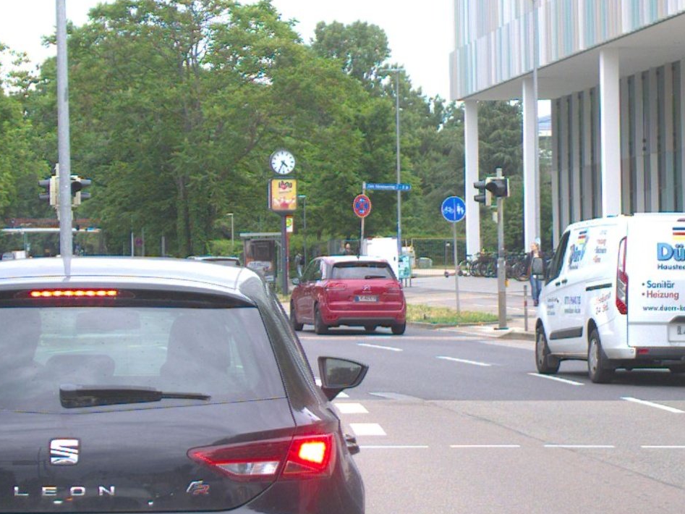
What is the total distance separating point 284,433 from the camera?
7.00 m

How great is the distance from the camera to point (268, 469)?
689cm

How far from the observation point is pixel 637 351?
2837cm

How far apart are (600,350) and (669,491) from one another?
14843 millimetres

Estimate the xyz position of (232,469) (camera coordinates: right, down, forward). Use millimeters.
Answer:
(-303, 584, 6848)

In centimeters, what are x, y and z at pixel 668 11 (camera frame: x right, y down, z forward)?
(997, -745, 7657)

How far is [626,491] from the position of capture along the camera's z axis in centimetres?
1526

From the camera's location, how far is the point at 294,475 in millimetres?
7110

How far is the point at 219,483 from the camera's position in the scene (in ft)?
22.8

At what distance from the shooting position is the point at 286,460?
690 cm

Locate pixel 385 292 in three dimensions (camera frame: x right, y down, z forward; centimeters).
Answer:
(84, 69, 4889)

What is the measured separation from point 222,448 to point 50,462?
0.56 metres

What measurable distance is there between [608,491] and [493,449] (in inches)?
131

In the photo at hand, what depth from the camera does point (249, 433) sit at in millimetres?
6972

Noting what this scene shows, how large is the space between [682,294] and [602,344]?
7.36 ft

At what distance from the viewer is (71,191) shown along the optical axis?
50.1 m
